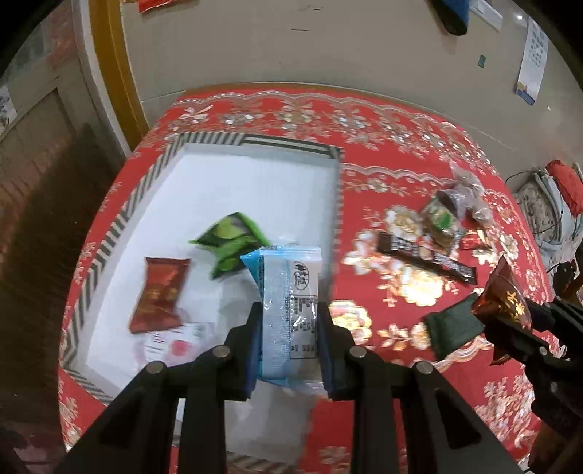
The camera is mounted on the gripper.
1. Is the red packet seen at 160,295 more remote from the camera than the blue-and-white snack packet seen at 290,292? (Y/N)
Y
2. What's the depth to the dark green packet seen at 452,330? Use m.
Somewhere near 0.176 m.
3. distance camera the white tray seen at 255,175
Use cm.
Close to 26.3 cm.
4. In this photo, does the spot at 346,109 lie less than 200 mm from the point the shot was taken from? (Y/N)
N
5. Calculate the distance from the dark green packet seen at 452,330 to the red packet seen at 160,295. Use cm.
Around 27.7 cm.
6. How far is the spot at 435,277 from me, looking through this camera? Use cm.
It's about 21.4 cm away.
